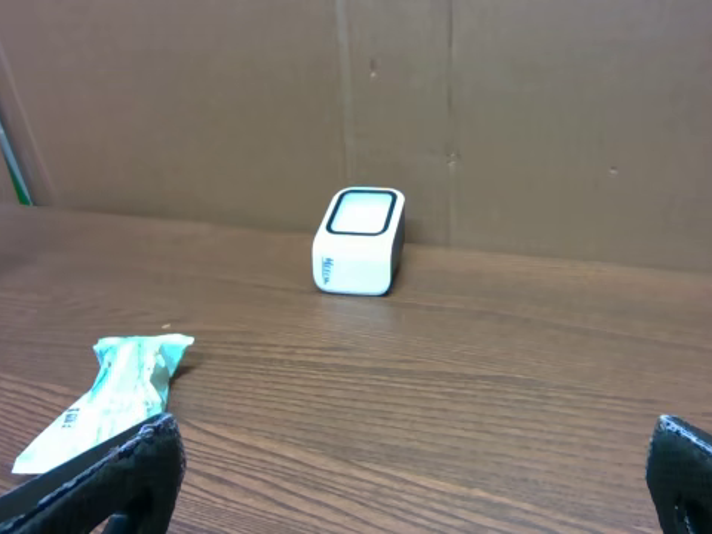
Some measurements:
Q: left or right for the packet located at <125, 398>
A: Going by the photo, left.
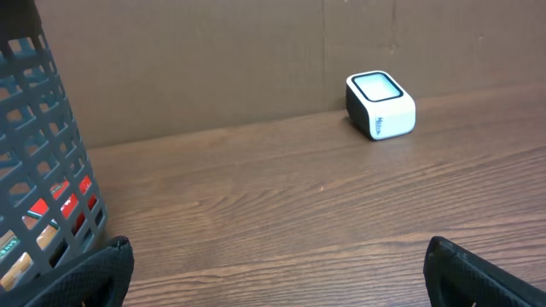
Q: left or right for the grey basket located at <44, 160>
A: Going by the photo, left.
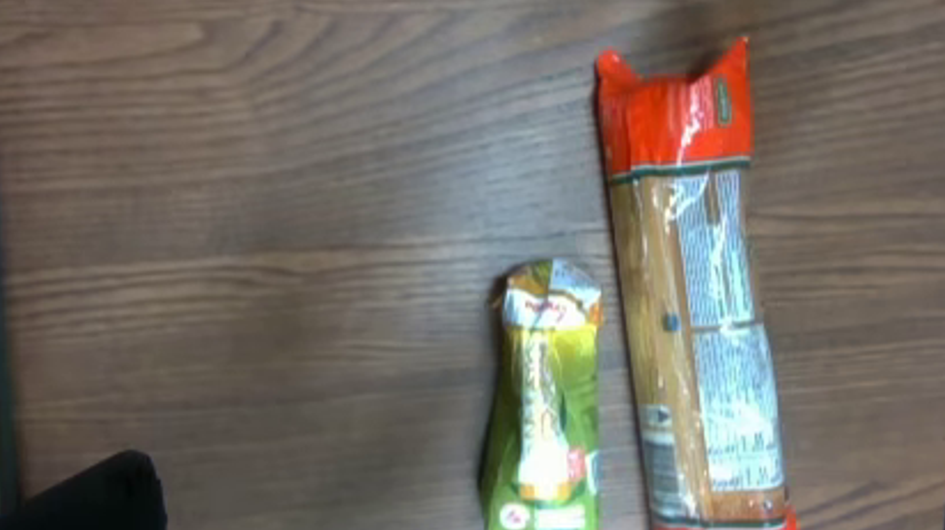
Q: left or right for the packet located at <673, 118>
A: Going by the photo, right.
